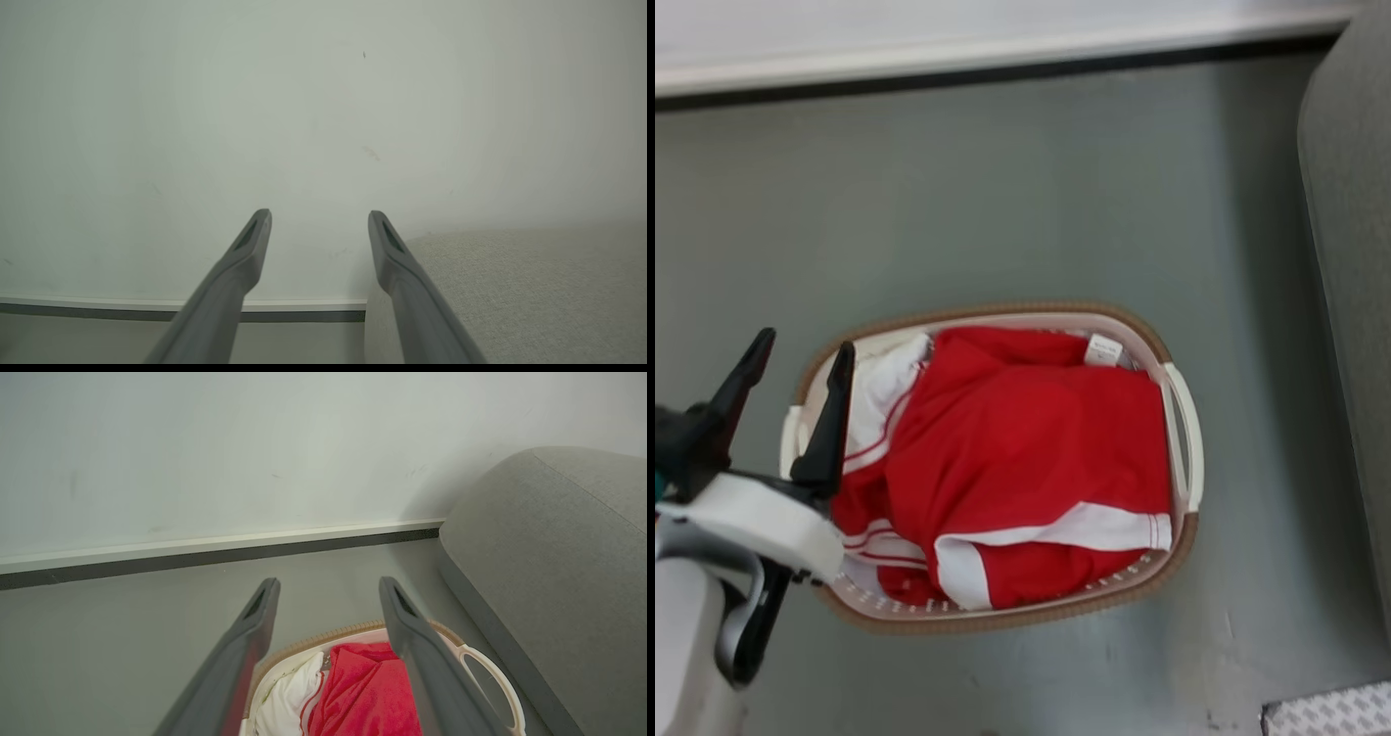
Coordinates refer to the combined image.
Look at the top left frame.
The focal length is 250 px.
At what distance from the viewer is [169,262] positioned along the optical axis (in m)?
0.572

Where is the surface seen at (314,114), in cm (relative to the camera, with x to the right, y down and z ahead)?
(-0.9, -15.3, 43.0)

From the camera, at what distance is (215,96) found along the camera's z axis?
0.420 m

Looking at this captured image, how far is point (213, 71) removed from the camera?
40.3cm

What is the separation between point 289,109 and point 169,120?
215mm

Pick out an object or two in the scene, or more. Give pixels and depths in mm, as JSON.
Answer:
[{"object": "sofa", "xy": [531, 283], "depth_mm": 252}]

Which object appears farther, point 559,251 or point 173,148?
point 173,148

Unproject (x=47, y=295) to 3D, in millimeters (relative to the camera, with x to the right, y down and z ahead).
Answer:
(-721, 247, 624)

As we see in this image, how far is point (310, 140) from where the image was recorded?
0.447 m

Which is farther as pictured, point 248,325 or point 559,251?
point 248,325

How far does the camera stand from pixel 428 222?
51.2 cm

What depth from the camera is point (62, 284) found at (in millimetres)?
611

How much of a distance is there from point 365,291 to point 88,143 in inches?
25.86

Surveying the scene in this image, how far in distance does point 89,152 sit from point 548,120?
2.799ft

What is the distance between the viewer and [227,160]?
46.6 centimetres

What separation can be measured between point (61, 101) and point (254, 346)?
62.6 cm

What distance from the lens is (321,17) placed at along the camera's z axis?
369 mm

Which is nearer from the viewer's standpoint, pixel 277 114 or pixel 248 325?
pixel 277 114
